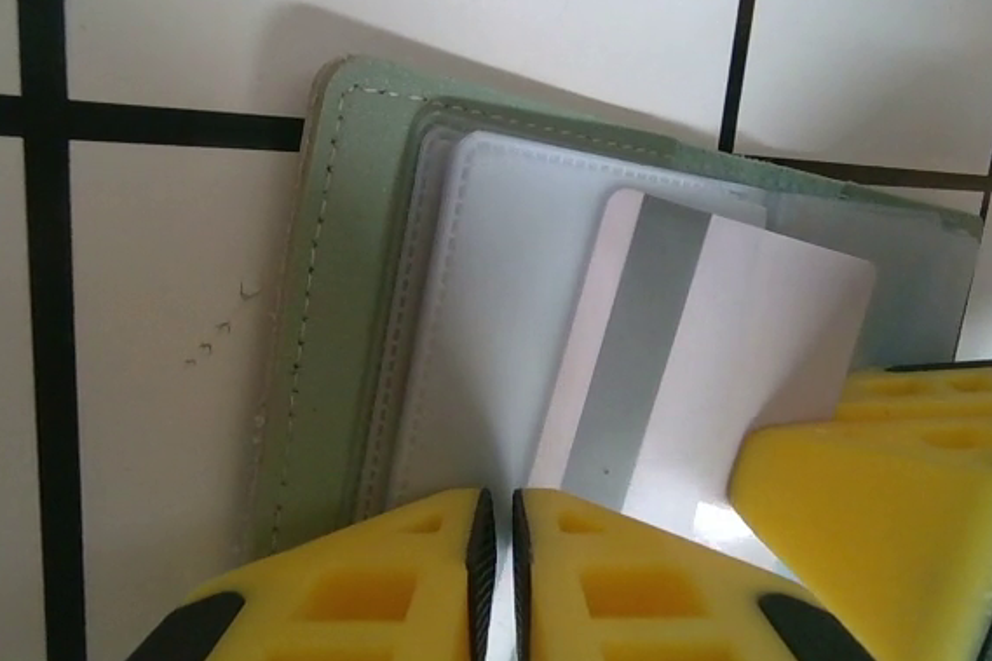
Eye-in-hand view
**Question:** For alignment with the card holder at 328,283, would you move the gripper left or right?
**Answer:** left

